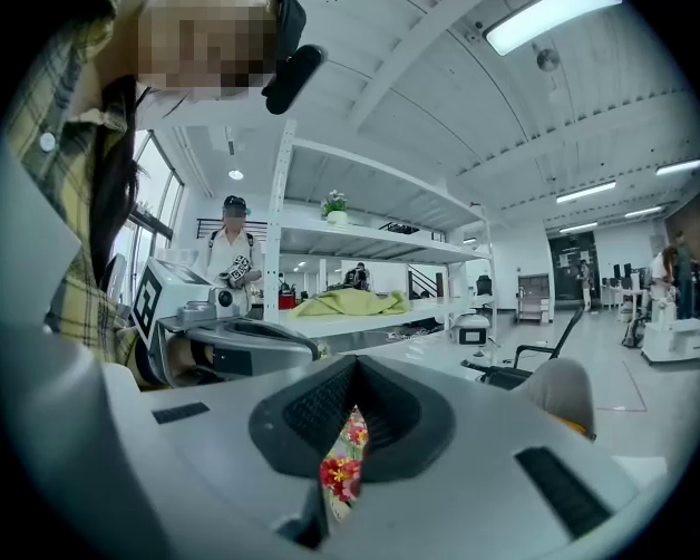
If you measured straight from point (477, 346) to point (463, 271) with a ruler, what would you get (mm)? 943 millimeters
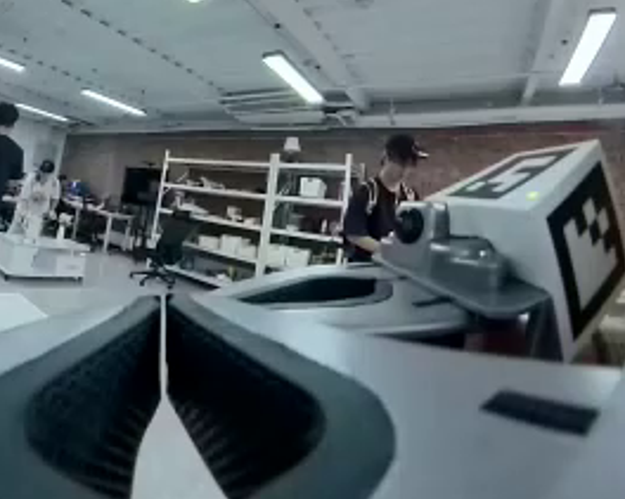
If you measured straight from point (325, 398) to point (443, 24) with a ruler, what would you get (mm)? 3506 millimeters
